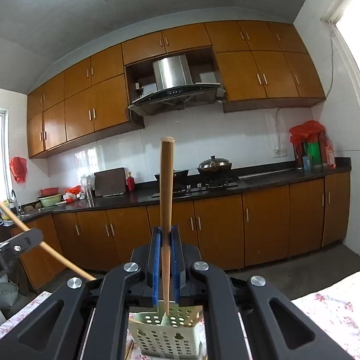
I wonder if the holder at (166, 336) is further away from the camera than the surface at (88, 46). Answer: no
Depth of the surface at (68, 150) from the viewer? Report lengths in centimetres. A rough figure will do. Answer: 215 cm
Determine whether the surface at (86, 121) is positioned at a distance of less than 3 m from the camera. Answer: yes
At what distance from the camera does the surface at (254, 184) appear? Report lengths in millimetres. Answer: 1363 mm
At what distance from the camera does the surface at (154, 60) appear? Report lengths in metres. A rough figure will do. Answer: 1.56 m
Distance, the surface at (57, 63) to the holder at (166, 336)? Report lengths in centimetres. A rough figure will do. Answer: 282 cm
